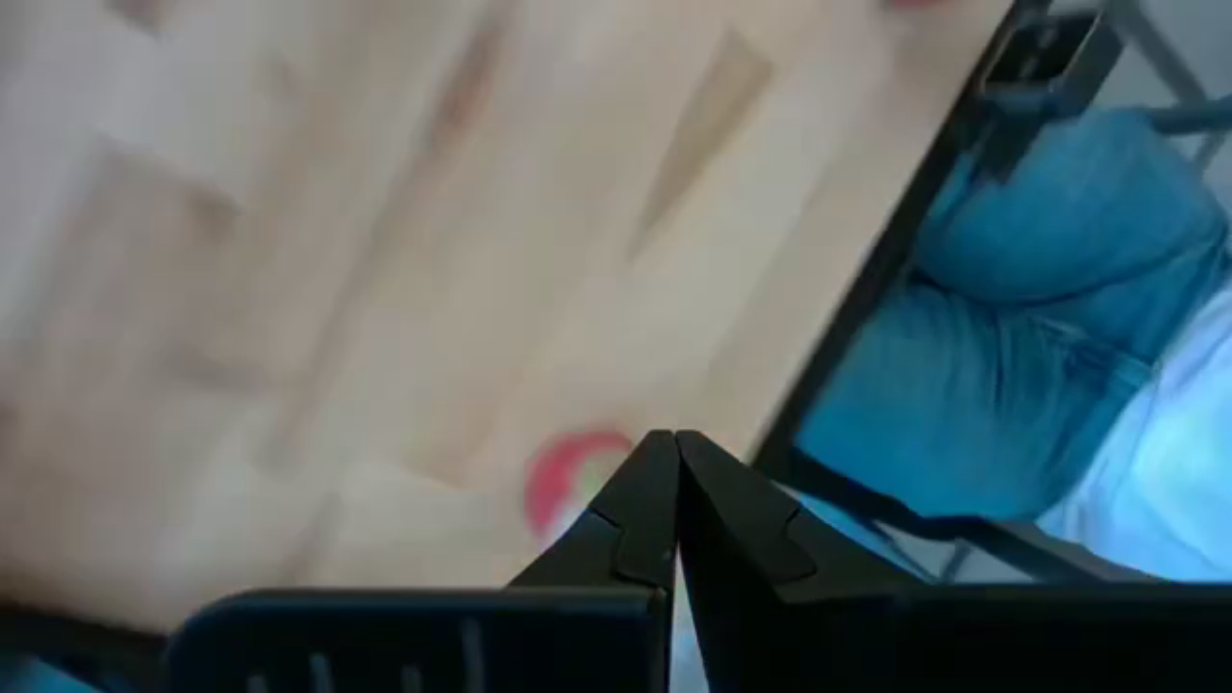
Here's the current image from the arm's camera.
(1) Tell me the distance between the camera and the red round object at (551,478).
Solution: 30.8 centimetres
